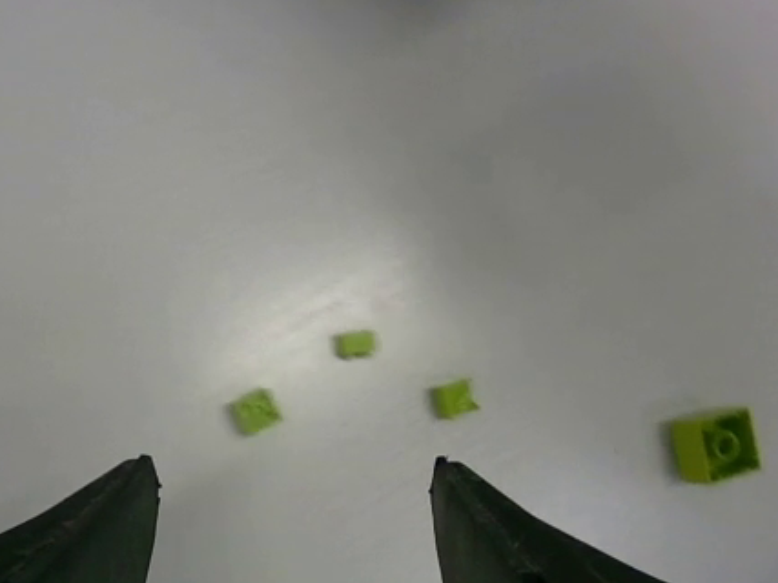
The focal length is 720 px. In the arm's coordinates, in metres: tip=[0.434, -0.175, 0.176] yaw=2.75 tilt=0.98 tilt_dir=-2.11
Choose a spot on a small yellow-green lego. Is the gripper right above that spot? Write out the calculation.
Small yellow-green lego: at (254, 410)
Going straight down, the gripper lands at: (230, 467)
Offset right in the image ≈ 0.010 m
Offset up in the image ≈ 0.025 m
Image right, in the arm's axes = (cos(yaw), sin(yaw)) = (cos(2.75), sin(2.75)) = (-0.924, 0.382)
Image up, in the arm's axes = (-sin(yaw), cos(yaw)) = (-0.382, -0.924)
Move = offset right × image right + offset up × image up = 0.010 × (-0.924, 0.382) + 0.025 × (-0.382, -0.924) = (-0.019, -0.019) m
Target = tip + move = (0.434, -0.175) + (-0.019, -0.019) = (0.415, -0.194) m
Length of the move = √((-0.019)² + (-0.019)²) = 0.027 m
Lined up (within 0.02 m)? 0.027 ≥ 0.02, so no
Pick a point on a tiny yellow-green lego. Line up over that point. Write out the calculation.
Tiny yellow-green lego: at (359, 343)
Going straight down, the gripper lands at: (230, 467)
Offset right in the image ≈ 0.057 m
Offset up in the image ≈ 0.055 m
Image right, in the arm's axes = (cos(yaw), sin(yaw)) = (cos(2.75), sin(2.75)) = (-0.924, 0.382)
Image up, in the arm's axes = (-sin(yaw), cos(yaw)) = (-0.382, -0.924)
Move = offset right × image right + offset up × image up = 0.057 × (-0.924, 0.382) + 0.055 × (-0.382, -0.924) = (-0.074, -0.029) m
Target = tip + move = (0.434, -0.175) + (-0.074, -0.029) = (0.360, -0.204) m
Length of the move = √((-0.074)² + (-0.029)²) = 0.079 m
Already lined up (within 0.02 m)? 0.079 ≥ 0.02, so no
